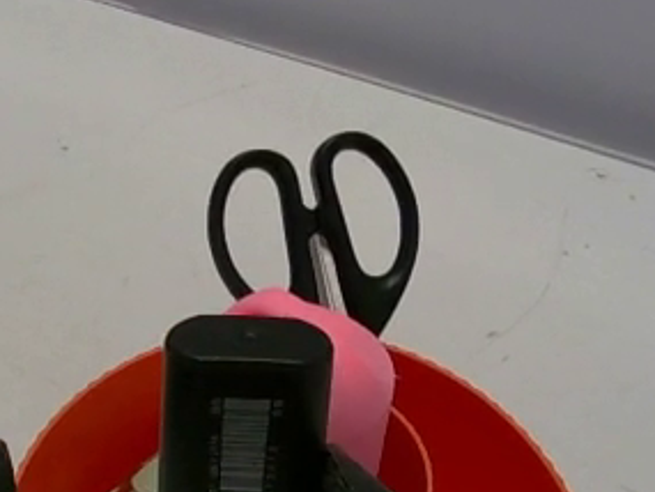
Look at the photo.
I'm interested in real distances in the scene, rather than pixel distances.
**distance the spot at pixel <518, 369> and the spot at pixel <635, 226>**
Approximately 13.5 centimeters

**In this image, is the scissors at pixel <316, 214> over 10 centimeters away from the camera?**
Yes

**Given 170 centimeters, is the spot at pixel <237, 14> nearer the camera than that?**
Yes

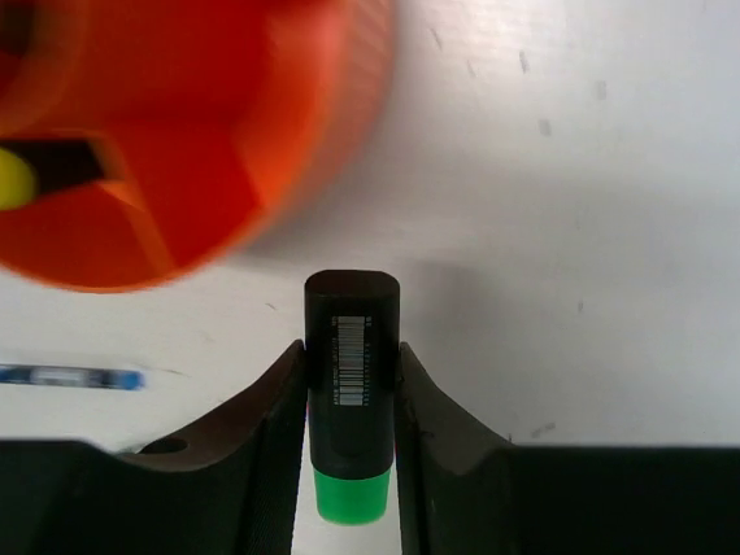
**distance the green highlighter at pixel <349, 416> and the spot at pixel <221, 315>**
Approximately 12.6 centimeters

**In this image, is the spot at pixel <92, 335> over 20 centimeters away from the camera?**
Yes

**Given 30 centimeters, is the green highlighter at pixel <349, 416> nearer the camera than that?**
Yes

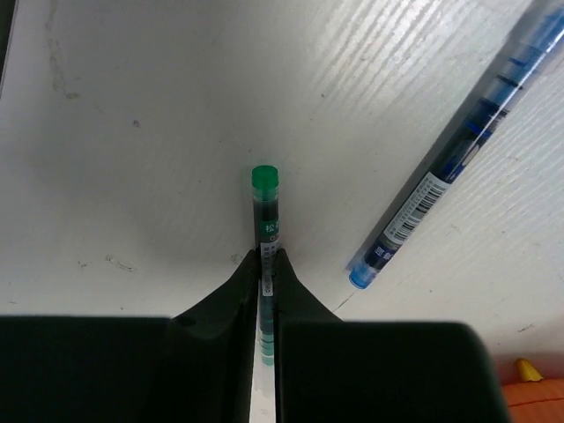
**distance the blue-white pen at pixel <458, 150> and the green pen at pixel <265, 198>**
Approximately 6.6 centimeters

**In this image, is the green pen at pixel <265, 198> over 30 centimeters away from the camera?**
No

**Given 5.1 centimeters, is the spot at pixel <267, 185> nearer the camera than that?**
No

